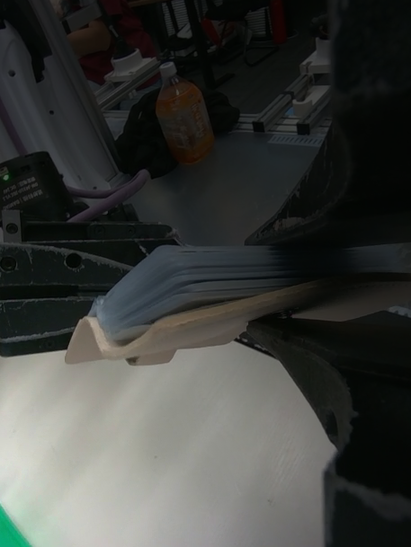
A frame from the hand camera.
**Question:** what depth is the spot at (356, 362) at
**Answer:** I'd estimate 6.5 cm.

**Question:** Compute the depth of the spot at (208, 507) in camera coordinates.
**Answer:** Its depth is about 38.2 cm.

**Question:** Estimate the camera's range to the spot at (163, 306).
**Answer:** Maybe 10.3 cm.

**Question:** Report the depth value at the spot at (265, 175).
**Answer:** Roughly 77.2 cm from the viewpoint.

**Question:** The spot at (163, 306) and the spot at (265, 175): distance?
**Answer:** I get 71.1 cm.

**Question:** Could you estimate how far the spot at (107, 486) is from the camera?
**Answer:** It's about 42.4 cm away.

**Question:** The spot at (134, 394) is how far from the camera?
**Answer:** Estimated at 49.8 cm.

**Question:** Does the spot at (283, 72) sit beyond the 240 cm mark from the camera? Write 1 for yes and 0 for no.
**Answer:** 1

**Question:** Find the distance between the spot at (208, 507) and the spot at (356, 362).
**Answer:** Best guess: 38.6 cm.

